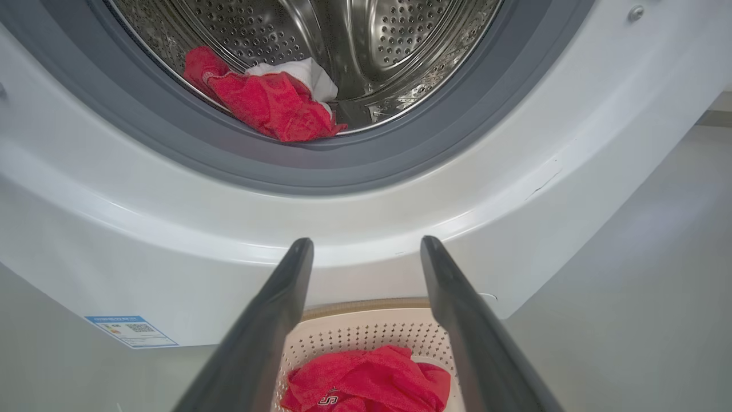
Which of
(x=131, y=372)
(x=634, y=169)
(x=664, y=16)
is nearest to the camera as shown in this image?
(x=664, y=16)

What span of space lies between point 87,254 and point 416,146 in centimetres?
30.6

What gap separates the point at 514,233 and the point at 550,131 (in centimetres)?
11.0

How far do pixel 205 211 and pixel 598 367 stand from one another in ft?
2.071

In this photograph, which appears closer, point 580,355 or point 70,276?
point 70,276

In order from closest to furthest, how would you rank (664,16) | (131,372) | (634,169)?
(664,16), (634,169), (131,372)

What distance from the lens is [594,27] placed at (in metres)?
0.171

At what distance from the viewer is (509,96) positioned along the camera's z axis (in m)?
0.198

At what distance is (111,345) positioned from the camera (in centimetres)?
42.7

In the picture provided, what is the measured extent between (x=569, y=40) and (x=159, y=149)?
0.292 metres

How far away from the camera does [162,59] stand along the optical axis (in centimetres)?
22.4

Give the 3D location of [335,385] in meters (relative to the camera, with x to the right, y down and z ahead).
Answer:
(-0.038, 0.204, 0.346)

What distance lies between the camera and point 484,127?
218 millimetres

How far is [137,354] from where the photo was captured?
42.3 centimetres

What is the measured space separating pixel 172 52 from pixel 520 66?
285 mm

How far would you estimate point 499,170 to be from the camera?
0.813 feet

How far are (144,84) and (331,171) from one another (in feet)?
0.478

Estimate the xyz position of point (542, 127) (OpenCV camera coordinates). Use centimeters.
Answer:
(14.2, -7.6, 22.1)

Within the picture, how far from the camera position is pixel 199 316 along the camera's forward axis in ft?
1.141

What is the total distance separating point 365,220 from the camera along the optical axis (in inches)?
10.97

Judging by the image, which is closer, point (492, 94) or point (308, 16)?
point (492, 94)

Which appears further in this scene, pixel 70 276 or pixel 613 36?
pixel 70 276

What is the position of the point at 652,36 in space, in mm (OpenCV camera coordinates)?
(191, -125, 173)
